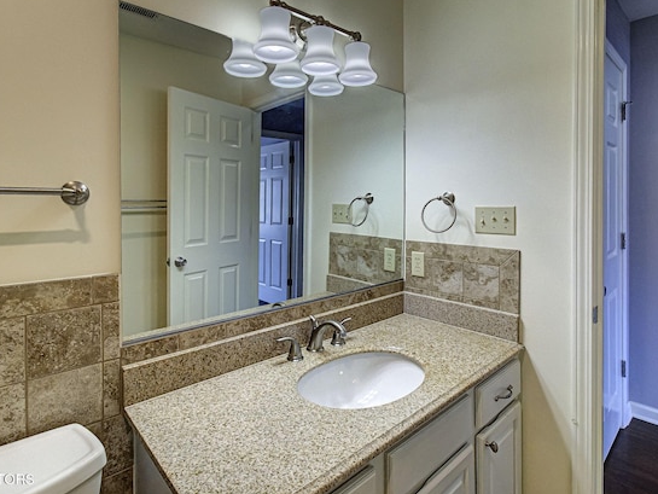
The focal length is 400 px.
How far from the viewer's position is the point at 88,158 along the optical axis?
935 mm

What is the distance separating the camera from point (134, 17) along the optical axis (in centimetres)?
100

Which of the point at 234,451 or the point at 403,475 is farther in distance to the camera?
the point at 403,475

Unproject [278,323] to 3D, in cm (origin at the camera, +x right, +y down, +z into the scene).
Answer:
(-17, 26, 134)

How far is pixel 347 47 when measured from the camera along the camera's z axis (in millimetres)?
1530

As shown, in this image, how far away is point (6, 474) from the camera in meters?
0.72

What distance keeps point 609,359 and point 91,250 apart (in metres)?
2.48

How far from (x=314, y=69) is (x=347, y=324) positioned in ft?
3.15

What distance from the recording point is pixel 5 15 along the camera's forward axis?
82 centimetres

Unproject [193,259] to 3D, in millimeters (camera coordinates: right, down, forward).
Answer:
(-409, 37, 1192)

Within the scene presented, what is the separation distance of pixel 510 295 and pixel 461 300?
0.62 feet

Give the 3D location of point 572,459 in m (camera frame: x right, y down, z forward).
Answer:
(0.85, 0.74, 1.42)

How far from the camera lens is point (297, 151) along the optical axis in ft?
4.96

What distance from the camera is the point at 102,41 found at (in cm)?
95

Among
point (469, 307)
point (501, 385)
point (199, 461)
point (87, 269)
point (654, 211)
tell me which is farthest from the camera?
point (654, 211)

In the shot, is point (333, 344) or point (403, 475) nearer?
point (403, 475)

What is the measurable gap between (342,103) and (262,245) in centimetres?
71

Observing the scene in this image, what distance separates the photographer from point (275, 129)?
141cm

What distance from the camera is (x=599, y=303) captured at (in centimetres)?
142

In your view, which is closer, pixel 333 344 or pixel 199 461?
pixel 199 461

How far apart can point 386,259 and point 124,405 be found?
3.92ft

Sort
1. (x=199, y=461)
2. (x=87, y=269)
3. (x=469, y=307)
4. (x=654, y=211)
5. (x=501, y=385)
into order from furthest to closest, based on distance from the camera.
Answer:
(x=654, y=211) > (x=469, y=307) > (x=501, y=385) > (x=87, y=269) > (x=199, y=461)

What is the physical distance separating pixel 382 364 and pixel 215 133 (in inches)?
37.2
